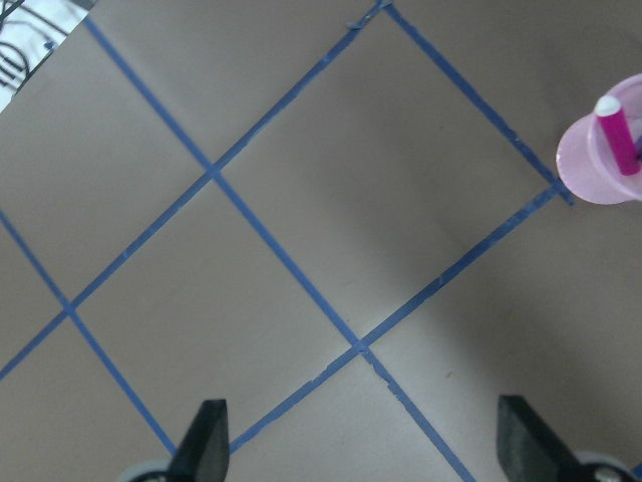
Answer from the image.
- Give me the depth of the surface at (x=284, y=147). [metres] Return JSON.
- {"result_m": 0.477}
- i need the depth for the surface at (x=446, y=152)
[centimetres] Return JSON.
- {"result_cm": 44.3}
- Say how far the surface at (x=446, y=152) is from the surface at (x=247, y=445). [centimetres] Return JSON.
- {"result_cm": 36.4}
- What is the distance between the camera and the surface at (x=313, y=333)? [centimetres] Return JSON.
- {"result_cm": 47.5}
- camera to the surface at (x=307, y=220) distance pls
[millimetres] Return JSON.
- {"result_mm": 474}
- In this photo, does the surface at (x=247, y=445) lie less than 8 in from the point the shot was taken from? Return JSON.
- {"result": false}
